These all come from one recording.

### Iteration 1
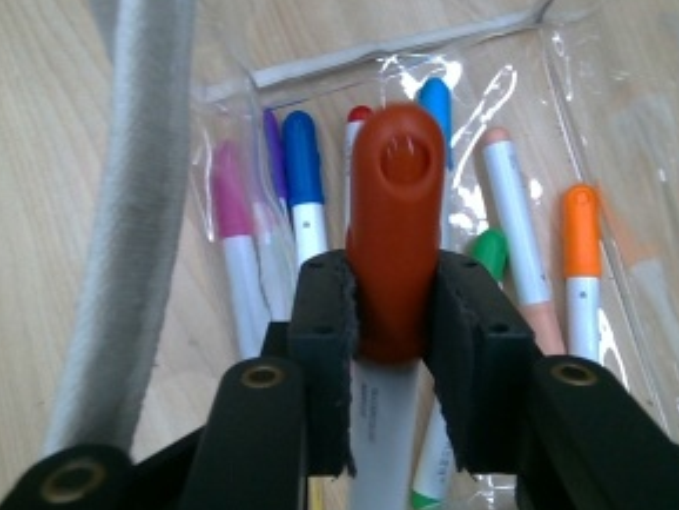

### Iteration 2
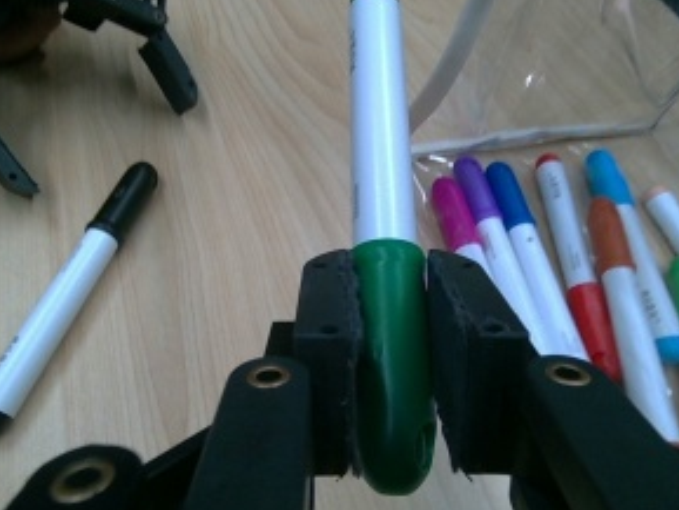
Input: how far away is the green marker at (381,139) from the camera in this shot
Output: 12.6 centimeters
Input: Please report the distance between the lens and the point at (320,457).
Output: 8.0 centimeters
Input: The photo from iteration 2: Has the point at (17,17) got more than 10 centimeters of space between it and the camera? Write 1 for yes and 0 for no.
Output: 1
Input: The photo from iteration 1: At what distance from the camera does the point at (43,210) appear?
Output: 24.8 centimeters
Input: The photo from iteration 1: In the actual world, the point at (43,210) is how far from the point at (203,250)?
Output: 8.0 centimeters
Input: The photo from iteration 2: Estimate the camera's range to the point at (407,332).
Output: 9.4 centimeters
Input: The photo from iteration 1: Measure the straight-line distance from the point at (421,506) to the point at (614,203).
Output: 17.9 centimeters
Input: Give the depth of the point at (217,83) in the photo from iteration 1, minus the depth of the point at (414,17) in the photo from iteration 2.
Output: -13.1 centimeters
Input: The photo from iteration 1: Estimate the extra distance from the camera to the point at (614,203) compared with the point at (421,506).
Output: 3.5 centimeters
